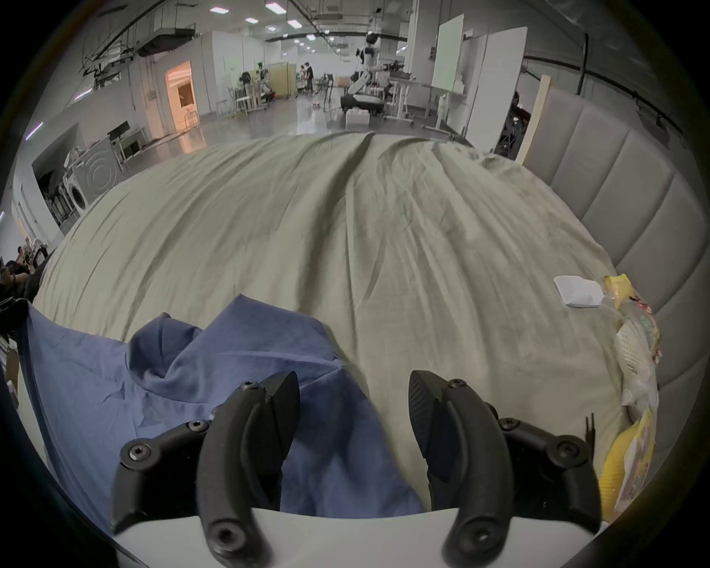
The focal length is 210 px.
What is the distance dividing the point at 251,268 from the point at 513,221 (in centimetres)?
36.8

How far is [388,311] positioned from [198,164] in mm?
561

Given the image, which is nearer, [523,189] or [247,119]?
[523,189]

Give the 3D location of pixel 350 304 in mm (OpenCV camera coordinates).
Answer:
(-4, 16, 170)

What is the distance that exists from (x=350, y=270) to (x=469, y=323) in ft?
0.384

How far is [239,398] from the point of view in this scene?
8.8cm

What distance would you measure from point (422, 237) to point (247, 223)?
0.673ft

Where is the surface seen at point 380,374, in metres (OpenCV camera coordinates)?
(0.018, 0.063, 0.139)

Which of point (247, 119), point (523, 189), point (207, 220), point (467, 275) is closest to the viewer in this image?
point (467, 275)

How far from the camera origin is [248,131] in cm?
248.2

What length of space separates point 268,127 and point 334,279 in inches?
144.65

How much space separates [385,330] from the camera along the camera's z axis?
0.520ft

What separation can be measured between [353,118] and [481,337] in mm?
3036

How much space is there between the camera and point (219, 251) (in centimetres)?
19.8

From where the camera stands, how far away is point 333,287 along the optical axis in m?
0.179

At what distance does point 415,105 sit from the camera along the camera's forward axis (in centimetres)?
346.6

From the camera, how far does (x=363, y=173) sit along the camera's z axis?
30.8 centimetres

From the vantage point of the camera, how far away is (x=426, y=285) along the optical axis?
7.26 inches

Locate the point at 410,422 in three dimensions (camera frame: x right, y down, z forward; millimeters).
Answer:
(37, 94, 119)

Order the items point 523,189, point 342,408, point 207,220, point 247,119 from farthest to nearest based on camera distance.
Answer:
point 247,119 → point 523,189 → point 207,220 → point 342,408

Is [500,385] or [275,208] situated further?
[275,208]

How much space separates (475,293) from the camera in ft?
0.598

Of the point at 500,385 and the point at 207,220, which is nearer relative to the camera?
the point at 500,385
